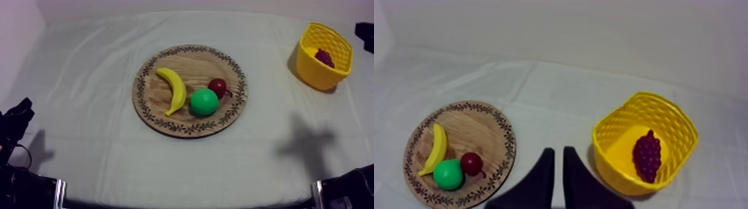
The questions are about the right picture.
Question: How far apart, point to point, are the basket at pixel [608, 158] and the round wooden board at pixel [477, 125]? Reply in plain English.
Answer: Straight-line distance, the basket at pixel [608, 158] to the round wooden board at pixel [477, 125]: 33.5 cm.

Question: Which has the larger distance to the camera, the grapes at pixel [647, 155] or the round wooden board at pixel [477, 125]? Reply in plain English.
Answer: Ranking the grapes at pixel [647, 155] and the round wooden board at pixel [477, 125] by depth, the farther comes out as the round wooden board.

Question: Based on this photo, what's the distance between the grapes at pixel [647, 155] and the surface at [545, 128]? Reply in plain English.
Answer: The grapes at pixel [647, 155] and the surface at [545, 128] are 24.5 cm apart.

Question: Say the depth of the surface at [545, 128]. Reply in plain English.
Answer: The estimated depth of the surface at [545, 128] from the camera is 51.7 cm.

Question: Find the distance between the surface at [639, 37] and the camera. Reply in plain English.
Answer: Seen from the camera, the surface at [639, 37] lies at a depth of 56.7 cm.

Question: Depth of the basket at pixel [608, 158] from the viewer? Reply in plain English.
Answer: The camera is separated from the basket at pixel [608, 158] by 35.1 cm.

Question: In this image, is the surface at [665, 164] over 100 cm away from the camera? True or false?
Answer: False

